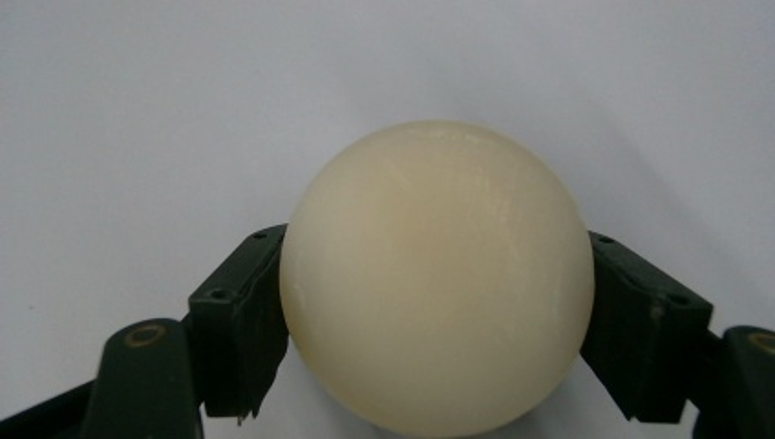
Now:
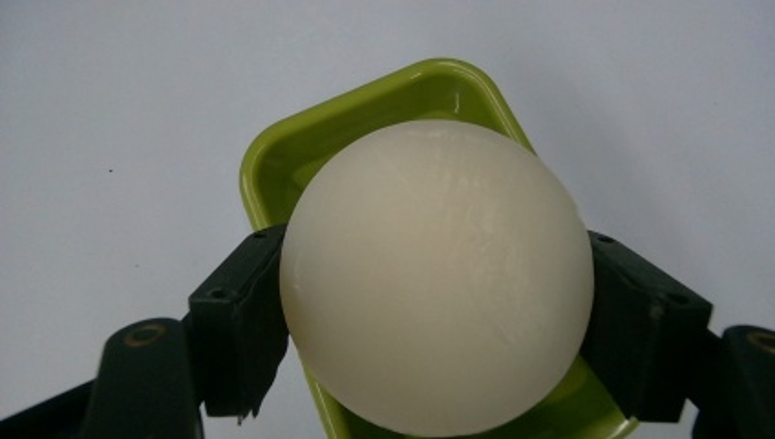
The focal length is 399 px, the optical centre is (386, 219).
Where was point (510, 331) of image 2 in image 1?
moved
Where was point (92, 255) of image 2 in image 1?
out of view
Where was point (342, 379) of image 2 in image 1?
moved
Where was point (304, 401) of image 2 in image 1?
out of view
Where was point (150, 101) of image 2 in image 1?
out of view
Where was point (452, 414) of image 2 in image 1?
moved
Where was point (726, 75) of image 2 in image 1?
out of view
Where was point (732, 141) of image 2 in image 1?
out of view
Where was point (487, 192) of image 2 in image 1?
moved
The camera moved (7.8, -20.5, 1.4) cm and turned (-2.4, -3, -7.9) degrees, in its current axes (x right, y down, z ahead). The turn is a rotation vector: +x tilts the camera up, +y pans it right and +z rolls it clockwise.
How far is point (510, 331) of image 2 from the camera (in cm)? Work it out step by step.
Same point in image 1: it moved, so can't triangulate
Depth by eye ≈ 7.0 cm
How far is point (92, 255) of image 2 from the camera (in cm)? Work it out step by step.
Same point in image 1: out of view, so can't triangulate
Depth by eye ≈ 16.7 cm
